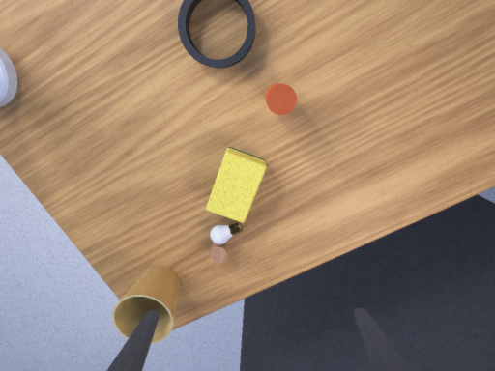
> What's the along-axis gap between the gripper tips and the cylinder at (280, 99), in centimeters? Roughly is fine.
24 centimeters
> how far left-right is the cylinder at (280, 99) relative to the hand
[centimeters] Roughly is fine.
Right 3 centimeters
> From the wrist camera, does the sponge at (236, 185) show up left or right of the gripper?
Left
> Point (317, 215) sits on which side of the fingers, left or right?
Right
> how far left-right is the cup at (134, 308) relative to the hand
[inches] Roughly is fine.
Left 7 inches
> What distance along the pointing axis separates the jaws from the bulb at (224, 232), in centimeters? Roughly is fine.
29 centimeters
